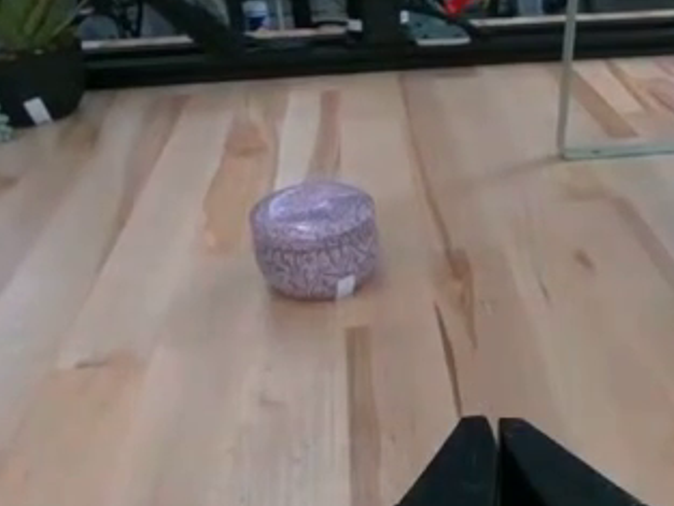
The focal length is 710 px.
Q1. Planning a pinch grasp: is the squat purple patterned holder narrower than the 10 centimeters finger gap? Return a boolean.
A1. True

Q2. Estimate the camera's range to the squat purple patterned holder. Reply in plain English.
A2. Approximately 33.3 centimeters.

